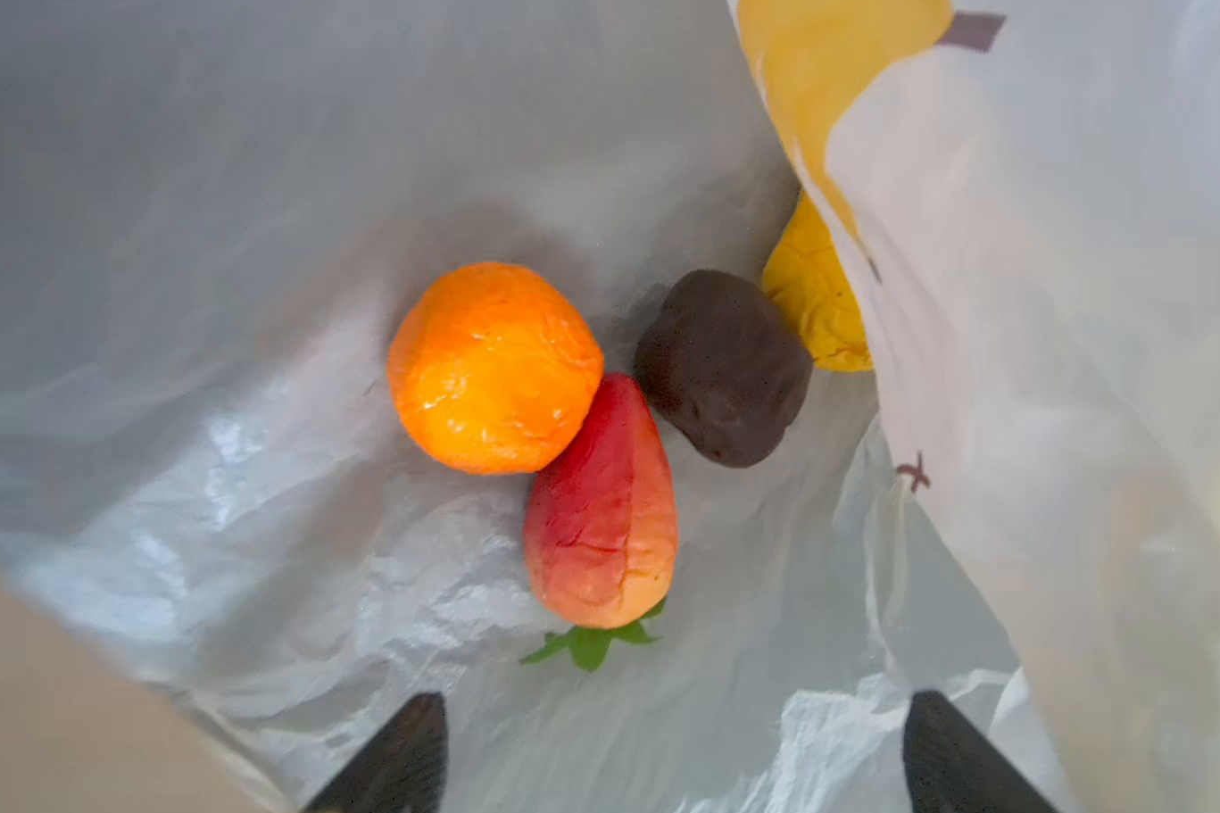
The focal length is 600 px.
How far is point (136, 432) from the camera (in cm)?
15.2
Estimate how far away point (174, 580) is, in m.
0.16
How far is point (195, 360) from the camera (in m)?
0.16
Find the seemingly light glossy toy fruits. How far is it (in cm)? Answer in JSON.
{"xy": [605, 507], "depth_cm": 18.0}
